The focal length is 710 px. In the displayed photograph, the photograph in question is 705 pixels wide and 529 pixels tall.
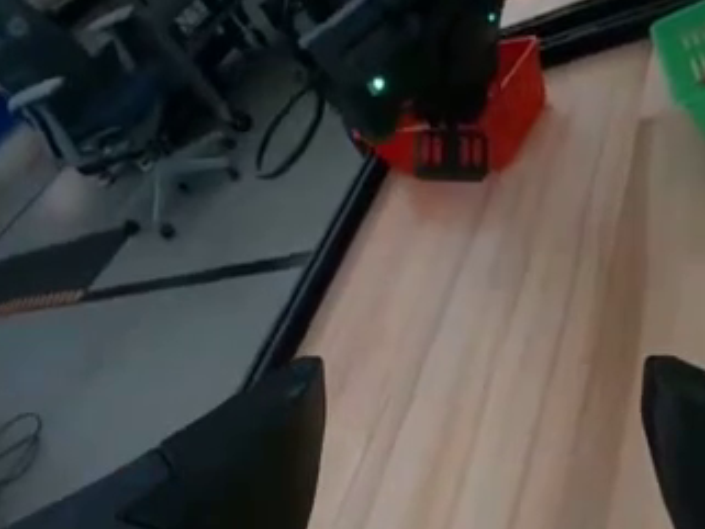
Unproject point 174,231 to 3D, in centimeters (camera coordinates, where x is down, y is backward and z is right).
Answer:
(-14.6, -327.7, -77.8)

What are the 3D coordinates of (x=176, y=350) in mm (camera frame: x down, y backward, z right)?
(295, -2526, -594)

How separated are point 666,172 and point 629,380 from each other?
0.169m

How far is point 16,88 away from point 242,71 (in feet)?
5.333

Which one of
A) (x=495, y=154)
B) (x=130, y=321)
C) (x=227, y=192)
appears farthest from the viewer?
(x=227, y=192)

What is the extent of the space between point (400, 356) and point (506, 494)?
0.479ft

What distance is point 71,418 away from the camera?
8.595ft

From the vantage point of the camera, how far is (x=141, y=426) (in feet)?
7.587

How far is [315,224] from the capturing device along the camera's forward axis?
2588mm

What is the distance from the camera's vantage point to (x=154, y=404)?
235.5cm

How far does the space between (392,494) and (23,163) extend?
5424 millimetres

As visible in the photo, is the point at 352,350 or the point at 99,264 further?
the point at 99,264

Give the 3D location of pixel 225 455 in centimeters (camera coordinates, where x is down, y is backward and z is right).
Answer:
(1.9, -7.3, -1.3)

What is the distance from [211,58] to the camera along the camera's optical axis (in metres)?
4.210

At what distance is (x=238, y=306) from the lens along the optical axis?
2.493 m

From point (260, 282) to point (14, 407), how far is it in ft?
3.971

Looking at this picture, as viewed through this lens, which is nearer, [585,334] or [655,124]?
[585,334]

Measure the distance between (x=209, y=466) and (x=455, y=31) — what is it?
1.304ft

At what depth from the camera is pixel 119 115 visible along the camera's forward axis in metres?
3.082

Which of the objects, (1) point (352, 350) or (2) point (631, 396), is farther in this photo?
(1) point (352, 350)

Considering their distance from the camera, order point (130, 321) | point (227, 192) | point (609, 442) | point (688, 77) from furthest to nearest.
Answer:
point (227, 192), point (130, 321), point (688, 77), point (609, 442)

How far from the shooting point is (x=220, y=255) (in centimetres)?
285.1

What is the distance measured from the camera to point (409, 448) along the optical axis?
0.429 metres
